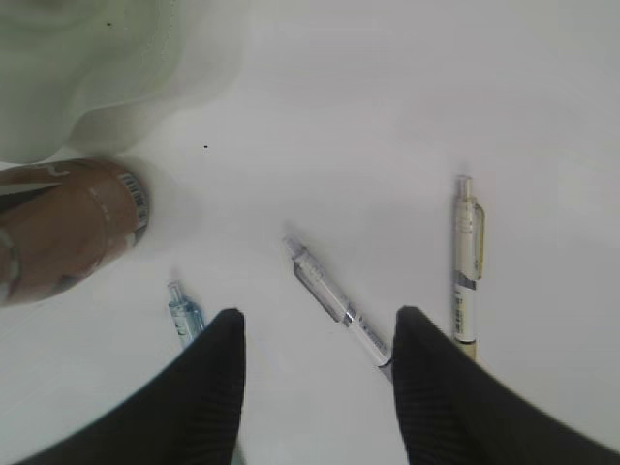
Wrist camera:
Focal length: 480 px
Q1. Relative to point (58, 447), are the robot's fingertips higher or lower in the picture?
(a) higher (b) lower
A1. (a)

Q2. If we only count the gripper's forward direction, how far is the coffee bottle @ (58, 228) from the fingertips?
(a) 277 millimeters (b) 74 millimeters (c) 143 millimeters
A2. (b)

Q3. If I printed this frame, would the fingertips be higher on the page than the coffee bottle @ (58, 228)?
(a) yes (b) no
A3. (b)

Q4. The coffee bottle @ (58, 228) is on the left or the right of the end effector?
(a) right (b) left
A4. (b)

